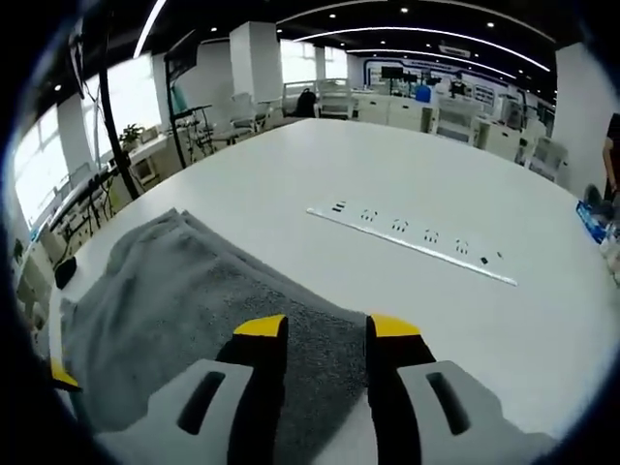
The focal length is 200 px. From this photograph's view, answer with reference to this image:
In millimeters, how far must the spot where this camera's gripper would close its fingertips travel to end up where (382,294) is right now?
61

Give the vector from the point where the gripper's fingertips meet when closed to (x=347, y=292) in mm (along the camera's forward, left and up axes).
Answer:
(47, -13, -3)

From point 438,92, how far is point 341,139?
271.5 centimetres

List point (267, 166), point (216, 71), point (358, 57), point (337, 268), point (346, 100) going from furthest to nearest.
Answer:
point (358, 57), point (216, 71), point (346, 100), point (267, 166), point (337, 268)

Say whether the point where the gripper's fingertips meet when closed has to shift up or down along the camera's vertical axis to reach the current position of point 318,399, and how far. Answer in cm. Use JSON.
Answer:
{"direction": "down", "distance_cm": 6.0}

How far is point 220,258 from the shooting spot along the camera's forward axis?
0.209 meters

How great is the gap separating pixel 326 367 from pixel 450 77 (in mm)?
6190

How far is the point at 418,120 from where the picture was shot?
74.50 inches

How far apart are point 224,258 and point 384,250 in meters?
0.175

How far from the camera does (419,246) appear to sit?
0.686 feet

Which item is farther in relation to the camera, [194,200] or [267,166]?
[267,166]

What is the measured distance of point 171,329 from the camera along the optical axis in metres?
0.137

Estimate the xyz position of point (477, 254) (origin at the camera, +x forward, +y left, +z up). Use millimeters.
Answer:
(190, -187, -33)

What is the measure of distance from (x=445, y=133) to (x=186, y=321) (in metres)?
2.507

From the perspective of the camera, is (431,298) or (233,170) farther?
(233,170)

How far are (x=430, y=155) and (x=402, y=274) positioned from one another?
386 millimetres

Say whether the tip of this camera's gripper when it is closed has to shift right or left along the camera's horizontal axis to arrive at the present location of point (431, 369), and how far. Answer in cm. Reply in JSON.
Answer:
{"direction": "right", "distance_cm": 3.0}

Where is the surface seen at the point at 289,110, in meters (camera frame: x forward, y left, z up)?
(2.445, 0.417, 1.572)

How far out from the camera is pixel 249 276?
187 millimetres

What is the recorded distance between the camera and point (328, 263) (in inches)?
7.96

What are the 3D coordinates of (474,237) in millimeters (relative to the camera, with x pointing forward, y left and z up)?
(210, -200, -15)

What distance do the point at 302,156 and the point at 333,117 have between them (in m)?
2.311

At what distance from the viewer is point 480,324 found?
12.7cm

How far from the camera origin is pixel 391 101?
196.2 centimetres

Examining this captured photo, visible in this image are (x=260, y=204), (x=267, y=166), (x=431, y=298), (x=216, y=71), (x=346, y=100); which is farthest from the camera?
(x=216, y=71)

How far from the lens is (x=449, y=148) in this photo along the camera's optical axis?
48.7cm

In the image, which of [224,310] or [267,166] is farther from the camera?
[267,166]
